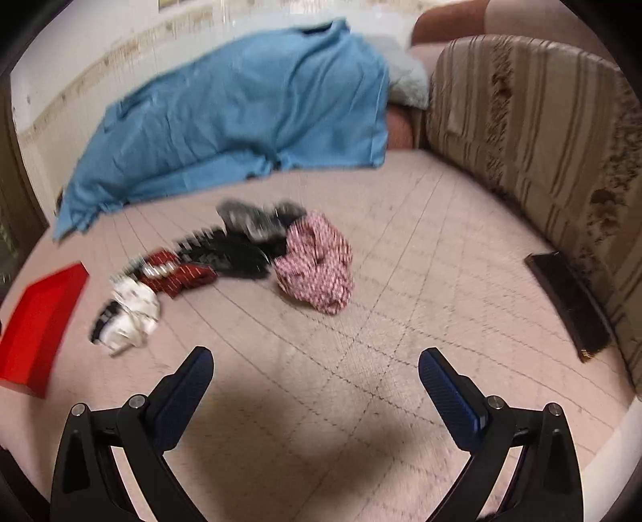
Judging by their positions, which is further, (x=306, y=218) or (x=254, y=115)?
(x=254, y=115)

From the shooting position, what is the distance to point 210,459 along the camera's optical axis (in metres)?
0.13

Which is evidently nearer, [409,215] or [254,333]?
[254,333]

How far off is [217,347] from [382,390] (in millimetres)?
141

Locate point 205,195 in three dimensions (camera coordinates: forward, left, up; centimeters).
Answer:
(42.7, 21.7, 15.9)

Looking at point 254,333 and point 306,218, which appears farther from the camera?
point 306,218

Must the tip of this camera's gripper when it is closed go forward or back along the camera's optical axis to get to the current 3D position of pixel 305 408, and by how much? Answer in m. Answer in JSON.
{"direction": "forward", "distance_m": 0.027}

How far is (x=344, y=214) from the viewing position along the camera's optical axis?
328 mm

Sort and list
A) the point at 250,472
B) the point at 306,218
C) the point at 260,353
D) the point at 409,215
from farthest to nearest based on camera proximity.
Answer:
the point at 409,215
the point at 306,218
the point at 260,353
the point at 250,472

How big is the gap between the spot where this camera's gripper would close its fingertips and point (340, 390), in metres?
0.06

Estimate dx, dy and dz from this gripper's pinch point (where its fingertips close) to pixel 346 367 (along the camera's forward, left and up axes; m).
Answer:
(0.047, -0.021, -0.031)

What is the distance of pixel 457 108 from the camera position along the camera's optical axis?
14.33 inches

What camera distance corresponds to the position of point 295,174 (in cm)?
45.2

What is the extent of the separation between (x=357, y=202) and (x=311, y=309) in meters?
0.20

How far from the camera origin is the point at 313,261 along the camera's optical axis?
215 mm

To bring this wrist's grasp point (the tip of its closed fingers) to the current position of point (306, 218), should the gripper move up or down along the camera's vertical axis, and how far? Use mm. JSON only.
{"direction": "up", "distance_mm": 93}

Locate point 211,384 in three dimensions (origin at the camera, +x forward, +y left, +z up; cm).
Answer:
(17.2, 8.5, -8.6)

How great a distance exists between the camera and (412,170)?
435 mm

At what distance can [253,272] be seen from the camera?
0.25 metres

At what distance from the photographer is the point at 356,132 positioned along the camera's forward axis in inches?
17.89

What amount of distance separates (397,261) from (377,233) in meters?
0.06

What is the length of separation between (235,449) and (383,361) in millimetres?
127

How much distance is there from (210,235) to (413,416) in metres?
0.25

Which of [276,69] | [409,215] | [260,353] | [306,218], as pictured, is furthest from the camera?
[276,69]

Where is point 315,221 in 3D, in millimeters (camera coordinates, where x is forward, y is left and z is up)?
(229, 1, 53)

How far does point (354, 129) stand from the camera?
1.485 feet

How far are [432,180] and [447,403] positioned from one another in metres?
0.43
